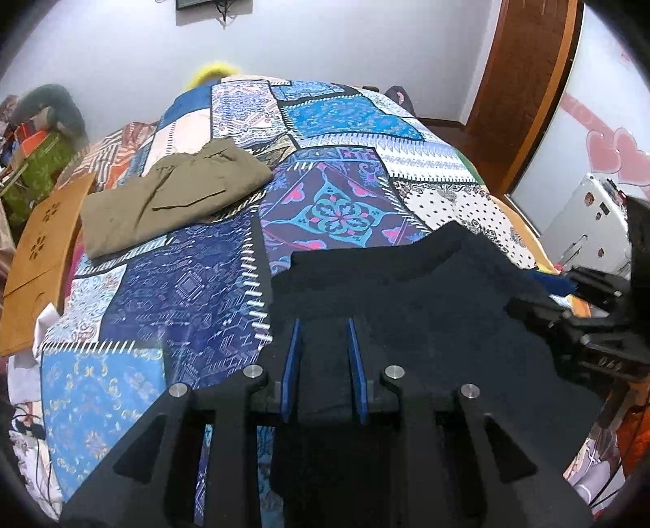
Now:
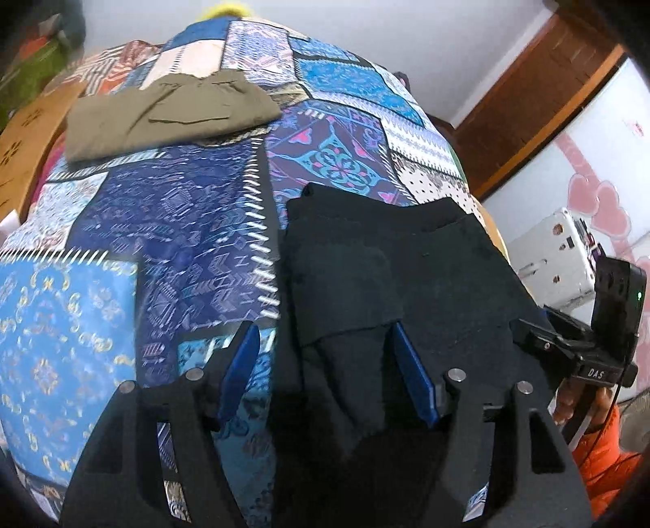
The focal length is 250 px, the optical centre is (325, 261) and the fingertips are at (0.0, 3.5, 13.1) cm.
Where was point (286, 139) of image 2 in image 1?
[278, 201]
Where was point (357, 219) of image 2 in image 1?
[344, 278]
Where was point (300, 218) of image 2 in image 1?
[289, 292]
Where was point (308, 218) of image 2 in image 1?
[293, 294]
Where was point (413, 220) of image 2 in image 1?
[412, 260]
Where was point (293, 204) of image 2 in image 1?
[282, 277]
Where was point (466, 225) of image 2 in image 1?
[474, 247]
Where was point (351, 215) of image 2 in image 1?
[338, 275]
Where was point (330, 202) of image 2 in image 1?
[316, 267]
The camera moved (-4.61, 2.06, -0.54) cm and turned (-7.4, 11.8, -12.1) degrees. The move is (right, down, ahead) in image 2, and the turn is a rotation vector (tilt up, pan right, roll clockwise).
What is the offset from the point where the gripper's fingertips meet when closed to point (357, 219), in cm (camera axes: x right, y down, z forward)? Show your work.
Same point in image 1: (344, 278)
Lens distortion: small
With the camera's turn undone = (344, 278) rotated by (7.4, -11.8, 12.1) degrees = (292, 244)
Parallax in x = 292 - 357 = -65 px
Pixels from centre = 292 - 325 = -33 px
Depth = (focal length * move right - pixels from centre * move ahead) / parallax = (250 * (-4.61) - (-33) * (-0.54)) / (-65) = (-1152.5 - 17.82) / (-65) = -1170.32 / (-65) = 18.0 cm
Right of the camera = (x - centre x) * depth / focal length = (357 - 325) * 18.0 / 250 = 2.3 cm
Down from the camera = (y - centre y) * depth / focal length = (219 - 261) * 18.0 / 250 = -3.0 cm
Offset = (right, down, depth) - fingertips = (2.3, -3.0, 18.0) - (0.0, 3.5, 13.1) = (2.3, -6.5, 4.9) cm
Between the fingers? no
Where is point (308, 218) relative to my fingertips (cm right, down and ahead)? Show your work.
Same point in image 1: (293, 294)
Lens distortion: small
With the camera's turn undone = (293, 294) rotated by (7.4, -11.8, 12.1) degrees = (236, 249)
Parallax in x = 236 - 308 = -72 px
Pixels from centre = 236 - 325 = -89 px
Depth = (focal length * move right - pixels from centre * move ahead) / parallax = (250 * (-4.61) - (-89) * (-0.54)) / (-72) = (-1152.5 - 48.06) / (-72) = -1200.56 / (-72) = 16.7 cm
Right of the camera = (x - centre x) * depth / focal length = (308 - 325) * 16.7 / 250 = -1.1 cm
Down from the camera = (y - centre y) * depth / focal length = (218 - 261) * 16.7 / 250 = -2.9 cm
Offset = (right, down, depth) - fingertips = (-1.1, -2.9, 16.7) - (0.0, 3.5, 13.1) = (-1.1, -6.4, 3.6) cm
Between the fingers? no
